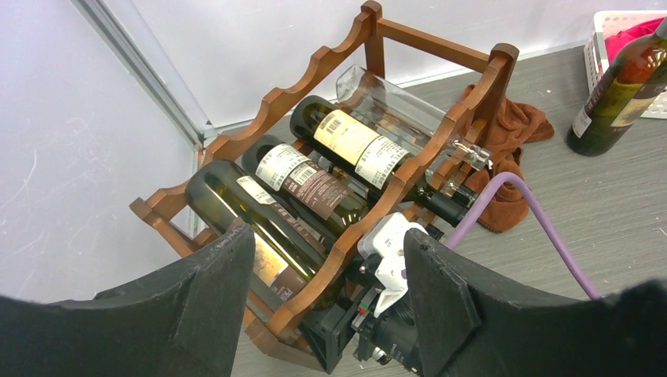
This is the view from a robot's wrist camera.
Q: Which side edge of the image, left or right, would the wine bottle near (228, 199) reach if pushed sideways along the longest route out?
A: Right.
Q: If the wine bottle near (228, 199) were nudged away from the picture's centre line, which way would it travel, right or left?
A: Left.
